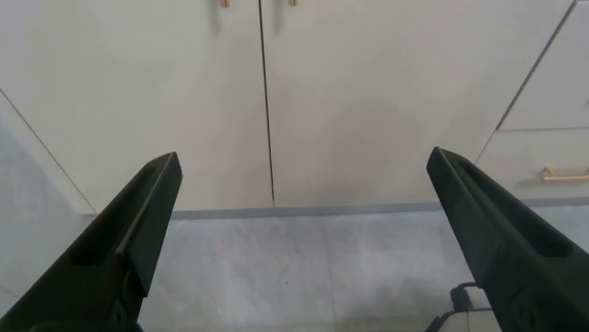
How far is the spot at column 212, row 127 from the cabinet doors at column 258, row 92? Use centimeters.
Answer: It comes to 10.2 centimetres.
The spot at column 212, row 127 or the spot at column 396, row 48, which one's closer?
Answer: The spot at column 396, row 48 sits closer.
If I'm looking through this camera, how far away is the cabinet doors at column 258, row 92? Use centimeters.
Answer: Roughly 50.4 centimetres.
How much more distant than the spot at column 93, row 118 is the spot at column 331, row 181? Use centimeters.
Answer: by 17.1 centimetres
